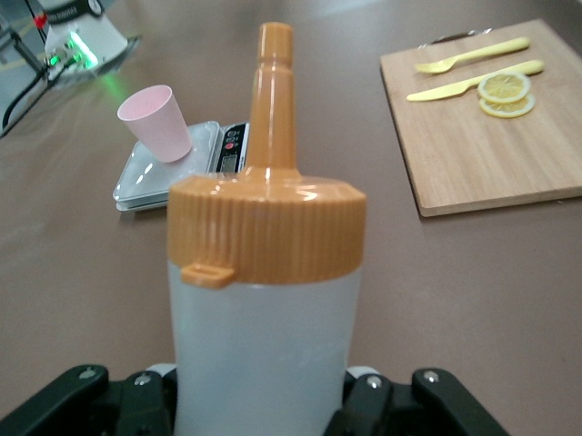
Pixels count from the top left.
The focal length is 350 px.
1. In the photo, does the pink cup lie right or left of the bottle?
Left.
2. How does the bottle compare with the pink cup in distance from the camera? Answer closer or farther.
Closer.
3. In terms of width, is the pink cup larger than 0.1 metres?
No.
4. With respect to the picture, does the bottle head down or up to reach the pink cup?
Up.
